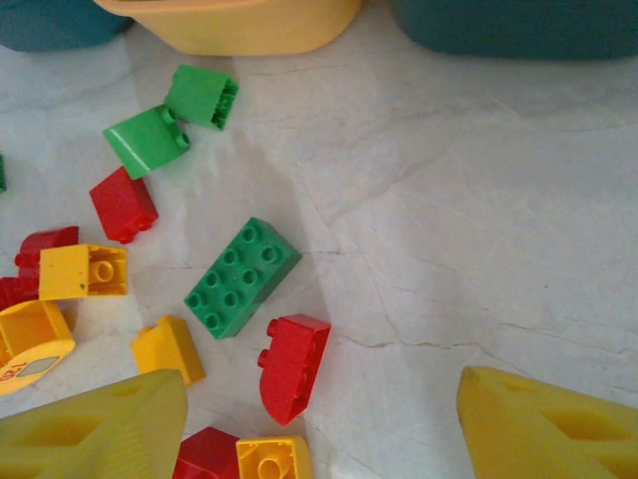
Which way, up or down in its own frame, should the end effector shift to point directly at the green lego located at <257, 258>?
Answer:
Down.
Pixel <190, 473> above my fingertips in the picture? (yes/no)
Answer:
No.
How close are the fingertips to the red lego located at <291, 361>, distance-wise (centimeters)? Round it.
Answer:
Around 10 centimeters.
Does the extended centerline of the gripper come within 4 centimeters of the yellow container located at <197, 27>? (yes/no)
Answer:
No.
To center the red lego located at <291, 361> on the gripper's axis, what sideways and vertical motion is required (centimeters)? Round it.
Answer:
1 centimeter to the left, 6 centimeters down.
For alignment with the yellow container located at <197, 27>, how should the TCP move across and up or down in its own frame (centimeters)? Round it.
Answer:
6 centimeters to the left, 8 centimeters up.
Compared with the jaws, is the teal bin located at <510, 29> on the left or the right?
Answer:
Right.
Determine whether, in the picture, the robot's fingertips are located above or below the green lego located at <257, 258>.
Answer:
In the picture, the robot's fingertips are below the green lego located at <257, 258>.
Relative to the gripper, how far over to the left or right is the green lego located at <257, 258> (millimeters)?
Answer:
32 millimeters to the left.
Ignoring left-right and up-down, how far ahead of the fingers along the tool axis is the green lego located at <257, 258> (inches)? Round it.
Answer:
Around 5 inches.
